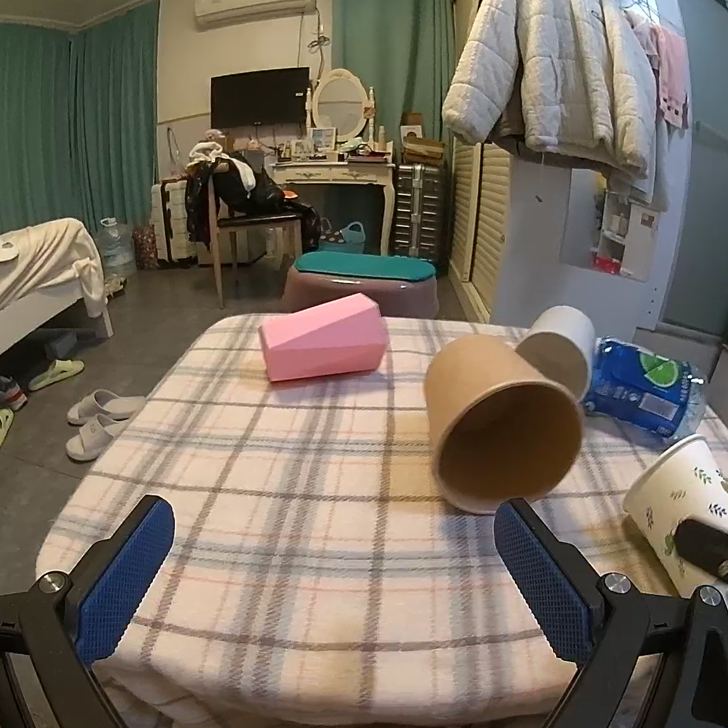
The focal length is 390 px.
If a spotlight sweeping sideways lit the blue bottle pack first and then the brown paper cup at pixel [500, 424], which way was it moving, left or right?
=> Left
Suppose someone at the camera is told the blue bottle pack is rightward of the pink faceted cup at pixel [321, 345]. Were they told the truth?
=> Yes
Putting the pink faceted cup at pixel [321, 345] and the white cup at pixel [560, 349] in a lunchbox without changing their sideways order in the image, on which side does the pink faceted cup at pixel [321, 345] end up: left or right?
=> Left
